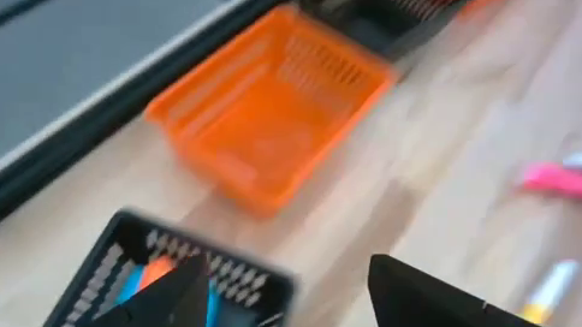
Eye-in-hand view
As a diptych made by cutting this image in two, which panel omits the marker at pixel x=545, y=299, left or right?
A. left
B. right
A
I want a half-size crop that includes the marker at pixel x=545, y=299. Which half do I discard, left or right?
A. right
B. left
B
